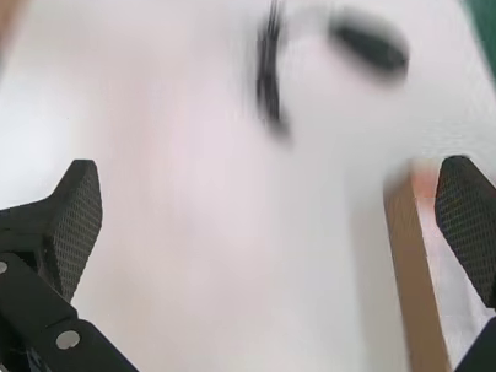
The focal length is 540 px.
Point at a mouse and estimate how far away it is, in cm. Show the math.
Position in the image: (367, 39)
Edges: (336, 15), (407, 68)
Size in pixels = √((407 − 336)² + (68 − 15)²) = 89 px
True size ≈ 9.7 cm
Depth = focal length × true size ÷ size in pixels = 540 × 9.7 ÷ 89 = 58.9 cm
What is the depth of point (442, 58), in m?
0.62
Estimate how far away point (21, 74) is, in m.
0.40
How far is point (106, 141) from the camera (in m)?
0.40
